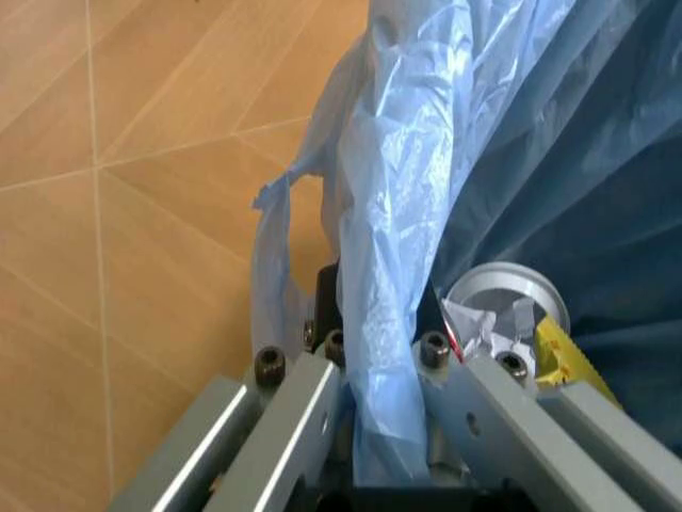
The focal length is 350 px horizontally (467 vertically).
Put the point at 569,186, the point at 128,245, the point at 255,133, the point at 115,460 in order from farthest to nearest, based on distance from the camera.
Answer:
1. the point at 255,133
2. the point at 128,245
3. the point at 115,460
4. the point at 569,186

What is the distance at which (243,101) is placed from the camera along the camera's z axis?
60.2 cm

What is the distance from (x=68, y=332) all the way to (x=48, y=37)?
421 mm

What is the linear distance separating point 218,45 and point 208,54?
0.027 m

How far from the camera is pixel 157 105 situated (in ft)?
1.893

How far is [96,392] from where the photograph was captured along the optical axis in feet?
1.367

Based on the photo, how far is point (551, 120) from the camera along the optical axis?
7.34 inches

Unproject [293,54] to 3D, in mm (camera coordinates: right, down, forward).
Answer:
(-85, -289, 661)

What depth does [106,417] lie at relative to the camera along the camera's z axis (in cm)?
40.8

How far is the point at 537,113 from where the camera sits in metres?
0.184

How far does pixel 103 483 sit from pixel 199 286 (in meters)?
0.199

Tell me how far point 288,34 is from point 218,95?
0.178m

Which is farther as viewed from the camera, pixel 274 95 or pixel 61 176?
pixel 274 95

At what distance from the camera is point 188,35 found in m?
0.643

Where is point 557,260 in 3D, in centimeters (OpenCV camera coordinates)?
(14.5, 0.2, 22.7)

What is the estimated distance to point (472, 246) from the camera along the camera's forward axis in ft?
0.781

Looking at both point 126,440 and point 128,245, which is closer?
point 126,440

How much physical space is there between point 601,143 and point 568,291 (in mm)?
81

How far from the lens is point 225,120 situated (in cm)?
58.4

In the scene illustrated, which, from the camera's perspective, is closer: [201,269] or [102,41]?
[201,269]

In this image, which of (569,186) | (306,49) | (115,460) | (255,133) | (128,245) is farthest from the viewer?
(306,49)

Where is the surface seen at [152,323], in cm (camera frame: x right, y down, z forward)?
(-24.3, 6.6, 45.3)

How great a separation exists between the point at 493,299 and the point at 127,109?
59.6 centimetres
